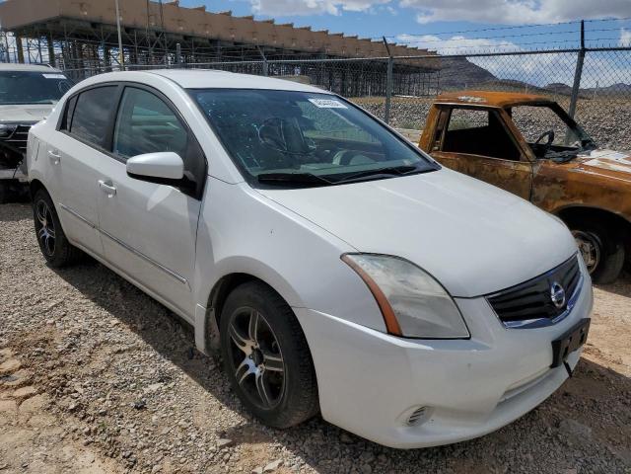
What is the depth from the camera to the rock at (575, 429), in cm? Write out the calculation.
Edge pixels: (560, 423), (591, 437)
Real size across the view ≈ 17.4 cm
Size in pixels = √((591 − 560)² + (437 − 423)²) = 34 px
Focal length ≈ 510 px
Depth = focal length × real size / size in pixels = 510 × 17.4 / 34 = 261.0 cm
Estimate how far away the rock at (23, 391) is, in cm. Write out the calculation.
Edge pixels: (12, 394), (37, 390)
Real size across the view ≈ 13.6 cm
Size in pixels = √((37 − 12)² + (394 − 390)²) = 25 px
Depth = focal length × real size / size in pixels = 510 × 13.6 / 25 = 277.4 cm
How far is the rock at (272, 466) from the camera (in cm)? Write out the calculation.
Edge pixels: (264, 471), (283, 460)
Real size across the view ≈ 9.7 cm
Size in pixels = √((283 − 264)² + (471 − 460)²) = 22 px
Depth = focal length × real size / size in pixels = 510 × 9.7 / 22 = 224.9 cm
